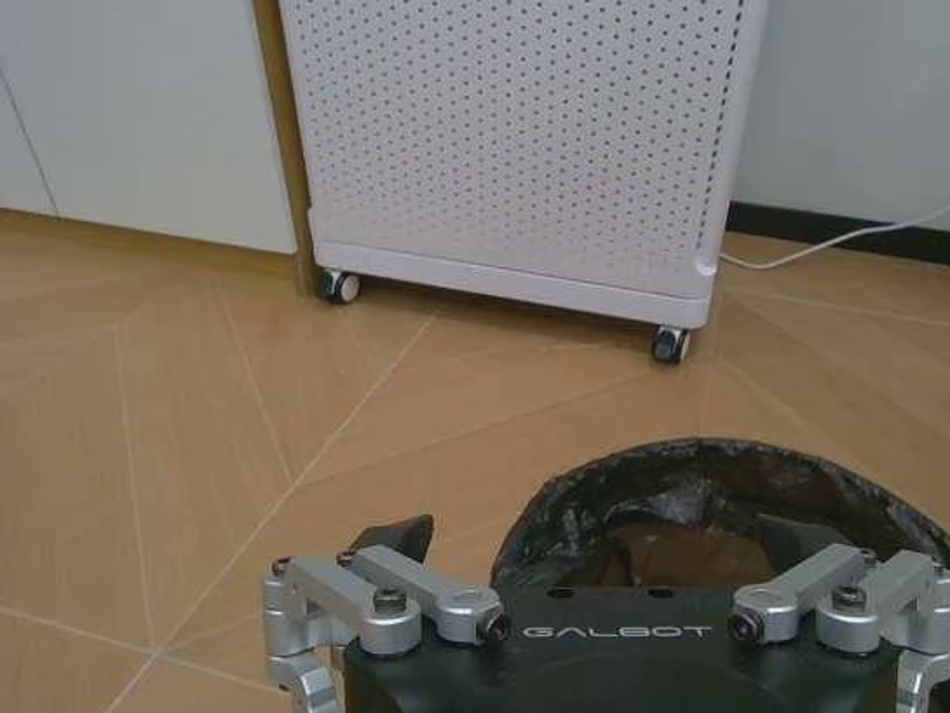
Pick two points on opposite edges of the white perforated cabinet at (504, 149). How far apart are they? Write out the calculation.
Actual span ≈ 54.7 cm
Opposite edges: (304, 149), (738, 149)
Apparent span = 738 − 304 = 434 px
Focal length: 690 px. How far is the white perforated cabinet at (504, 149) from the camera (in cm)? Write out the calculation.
Depth = focal length × actual span / apparent span = 690 × 54.7 / 434 = 87.0 cm
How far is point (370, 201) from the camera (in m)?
0.909
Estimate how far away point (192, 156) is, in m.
0.926
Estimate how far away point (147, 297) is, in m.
1.004
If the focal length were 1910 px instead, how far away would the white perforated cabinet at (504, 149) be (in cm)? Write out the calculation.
Depth = focal length × actual span / apparent span = 1910 × 54.7 / 434 = 240.7 cm
